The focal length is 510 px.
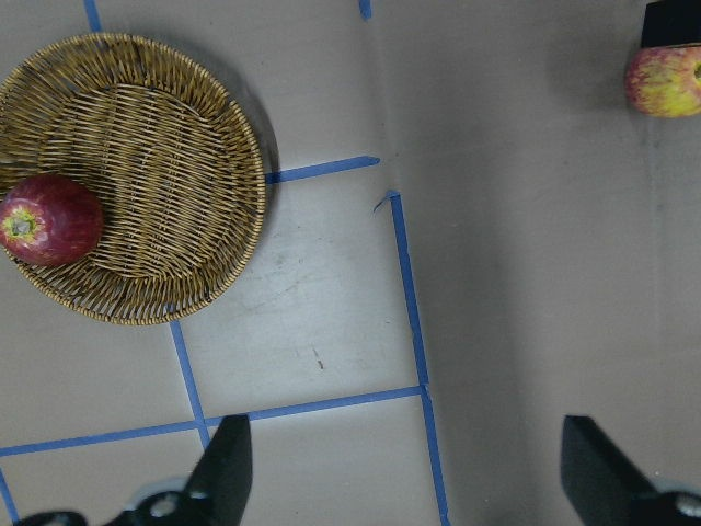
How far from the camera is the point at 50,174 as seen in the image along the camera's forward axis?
0.431m

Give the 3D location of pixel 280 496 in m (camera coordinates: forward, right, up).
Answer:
(0.560, -0.087, -0.257)

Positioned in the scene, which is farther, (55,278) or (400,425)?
(400,425)

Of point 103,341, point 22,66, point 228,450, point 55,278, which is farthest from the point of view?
point 103,341

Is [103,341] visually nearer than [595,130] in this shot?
No

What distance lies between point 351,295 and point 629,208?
276mm

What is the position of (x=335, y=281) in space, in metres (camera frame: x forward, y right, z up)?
(0.500, -0.024, -0.018)

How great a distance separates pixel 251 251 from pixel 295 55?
0.176m

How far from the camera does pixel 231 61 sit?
17.72 inches

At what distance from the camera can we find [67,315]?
509 mm

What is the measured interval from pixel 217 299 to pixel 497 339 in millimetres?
282

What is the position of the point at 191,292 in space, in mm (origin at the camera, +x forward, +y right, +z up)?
(480, -159, -27)

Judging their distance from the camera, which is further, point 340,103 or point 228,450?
point 340,103

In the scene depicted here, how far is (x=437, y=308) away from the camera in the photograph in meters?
0.506

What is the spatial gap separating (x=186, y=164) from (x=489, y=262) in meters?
0.298

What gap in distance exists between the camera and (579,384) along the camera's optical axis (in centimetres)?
52.7

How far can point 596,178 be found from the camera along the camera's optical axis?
474 millimetres

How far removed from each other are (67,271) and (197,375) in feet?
0.523

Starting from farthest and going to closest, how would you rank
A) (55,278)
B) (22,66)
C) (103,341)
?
1. (103,341)
2. (55,278)
3. (22,66)

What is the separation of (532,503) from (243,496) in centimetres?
51.9

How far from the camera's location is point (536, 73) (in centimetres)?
45.1

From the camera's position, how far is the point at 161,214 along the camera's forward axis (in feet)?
1.571

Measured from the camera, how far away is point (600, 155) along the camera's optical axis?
469mm
